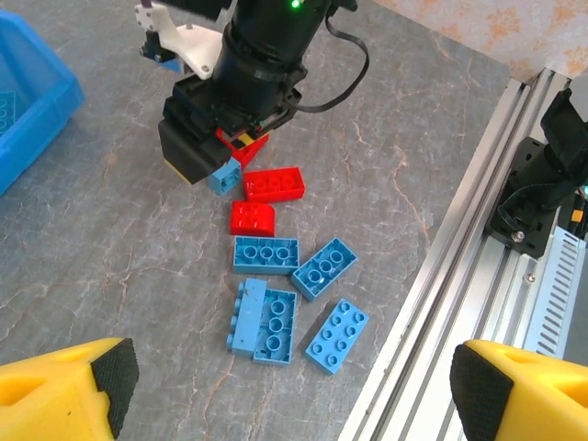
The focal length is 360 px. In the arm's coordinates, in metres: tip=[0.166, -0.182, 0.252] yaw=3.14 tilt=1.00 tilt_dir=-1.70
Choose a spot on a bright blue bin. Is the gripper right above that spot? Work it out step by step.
Bright blue bin: pixel (39, 117)
Going straight down, the gripper lands at: (244, 411)
Error right in the picture ≈ -0.224 m
Error up in the picture ≈ 0.259 m
Picture right, in the arm's axes = (cos(yaw), sin(yaw)) = (cos(3.14), sin(3.14)) = (-1.000, 0.002)
Picture up, in the arm's axes = (-sin(yaw), cos(yaw)) = (-0.002, -1.000)
Move = error right × picture right + error up × picture up = -0.224 × (-1.000, 0.002) + 0.259 × (-0.002, -1.000) = (0.223, -0.259) m
Target = tip + move = (0.166, -0.182) + (0.223, -0.259) = (0.389, -0.441) m
Length of the move = √(0.223² + (-0.259)²) = 0.342 m
Lined up (within 0.02 m)? 0.342 ≥ 0.02, so no
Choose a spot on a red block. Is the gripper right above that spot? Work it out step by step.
Red block: pixel (282, 184)
Going straight down, the gripper lands at: (244, 411)
Error right in the picture ≈ 0.028 m
Error up in the picture ≈ 0.223 m
Picture right, in the arm's axes = (cos(yaw), sin(yaw)) = (cos(3.14), sin(3.14)) = (-1.000, 0.002)
Picture up, in the arm's axes = (-sin(yaw), cos(yaw)) = (-0.002, -1.000)
Move = error right × picture right + error up × picture up = 0.028 × (-1.000, 0.002) + 0.223 × (-0.002, -1.000) = (-0.028, -0.223) m
Target = tip + move = (0.166, -0.182) + (-0.028, -0.223) = (0.138, -0.405) m
Length of the move = √((-0.028)² + (-0.223)²) = 0.225 m
Lined up (within 0.02 m)? 0.225 ≥ 0.02, so no
